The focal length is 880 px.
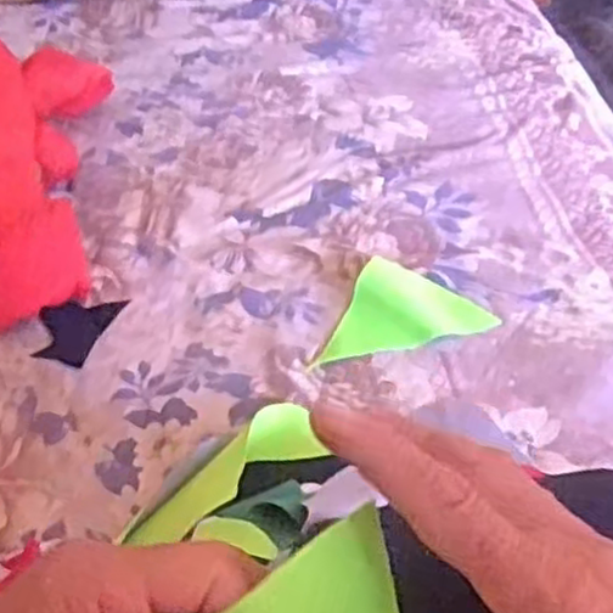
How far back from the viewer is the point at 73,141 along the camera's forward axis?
3.553 feet

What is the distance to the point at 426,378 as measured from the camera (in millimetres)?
846

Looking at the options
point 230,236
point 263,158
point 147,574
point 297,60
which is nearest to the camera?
point 147,574

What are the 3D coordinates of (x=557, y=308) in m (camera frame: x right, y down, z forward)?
(0.252, 0.002, 0.911)

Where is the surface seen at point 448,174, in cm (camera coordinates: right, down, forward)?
(16.9, -15.9, 108.0)

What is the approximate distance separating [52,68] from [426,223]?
502 mm

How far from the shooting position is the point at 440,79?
124.5cm

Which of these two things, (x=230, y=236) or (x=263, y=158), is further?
(x=263, y=158)

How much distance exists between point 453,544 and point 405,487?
0.79 inches

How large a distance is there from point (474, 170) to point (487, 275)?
19.6 cm

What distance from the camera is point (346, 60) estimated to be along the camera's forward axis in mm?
1284

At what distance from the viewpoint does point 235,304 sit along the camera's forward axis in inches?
35.75

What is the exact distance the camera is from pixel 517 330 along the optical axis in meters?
0.894

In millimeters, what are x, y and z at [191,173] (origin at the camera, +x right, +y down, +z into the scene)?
(-142, -164, 1081)

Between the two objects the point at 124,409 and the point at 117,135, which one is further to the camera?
the point at 117,135

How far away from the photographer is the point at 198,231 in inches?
39.08

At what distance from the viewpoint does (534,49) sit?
1.302m

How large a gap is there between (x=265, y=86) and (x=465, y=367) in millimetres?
559

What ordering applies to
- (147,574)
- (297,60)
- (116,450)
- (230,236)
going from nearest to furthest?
(147,574)
(116,450)
(230,236)
(297,60)

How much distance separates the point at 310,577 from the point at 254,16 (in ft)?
4.046

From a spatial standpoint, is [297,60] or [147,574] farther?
[297,60]

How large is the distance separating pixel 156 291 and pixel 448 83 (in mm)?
554

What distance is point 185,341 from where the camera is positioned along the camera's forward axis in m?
0.867
